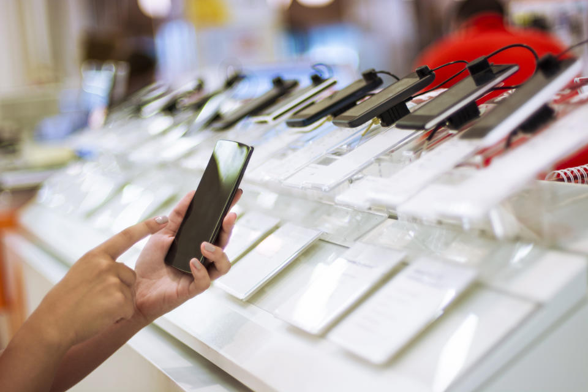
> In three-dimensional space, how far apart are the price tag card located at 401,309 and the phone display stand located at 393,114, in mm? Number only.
276
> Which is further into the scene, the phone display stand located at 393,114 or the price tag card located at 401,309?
phone display stand
